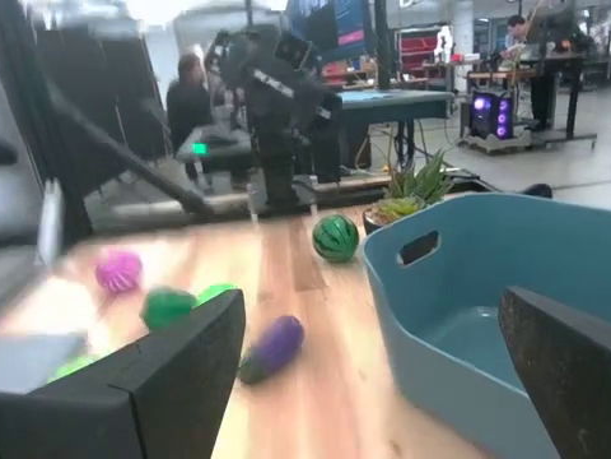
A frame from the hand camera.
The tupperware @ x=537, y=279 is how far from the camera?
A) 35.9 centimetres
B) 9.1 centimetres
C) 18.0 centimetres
A) 35.9 centimetres
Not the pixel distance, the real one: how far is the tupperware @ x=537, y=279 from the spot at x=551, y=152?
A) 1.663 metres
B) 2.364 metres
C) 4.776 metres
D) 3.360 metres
C) 4.776 metres
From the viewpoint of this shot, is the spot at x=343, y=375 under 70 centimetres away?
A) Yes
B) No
A) Yes
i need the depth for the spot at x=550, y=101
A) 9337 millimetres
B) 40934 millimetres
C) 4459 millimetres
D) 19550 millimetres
C) 4459 millimetres
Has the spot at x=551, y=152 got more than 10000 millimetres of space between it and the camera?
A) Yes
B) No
B) No
